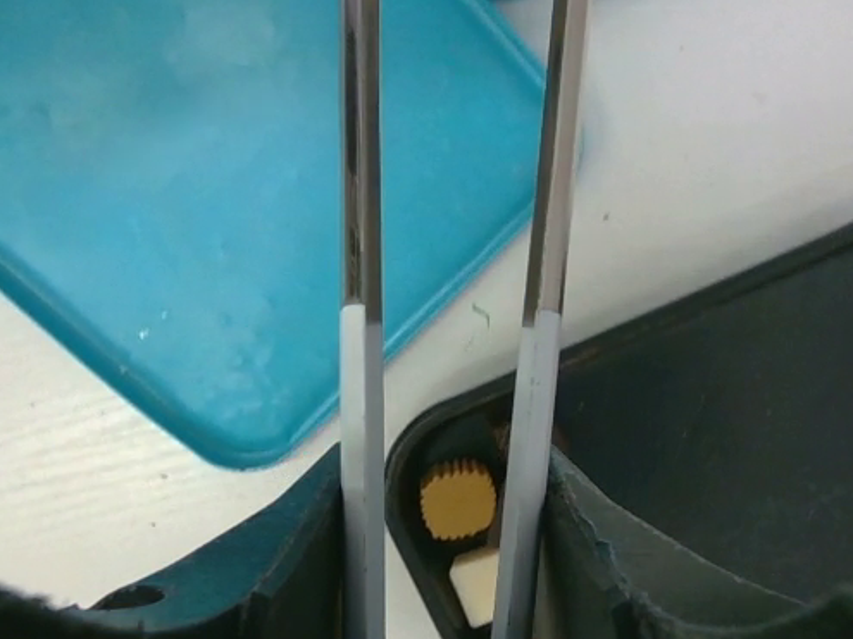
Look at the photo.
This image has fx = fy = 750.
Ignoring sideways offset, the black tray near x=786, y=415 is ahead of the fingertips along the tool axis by 95 millimeters.
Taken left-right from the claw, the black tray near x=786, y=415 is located 138 millimeters right.
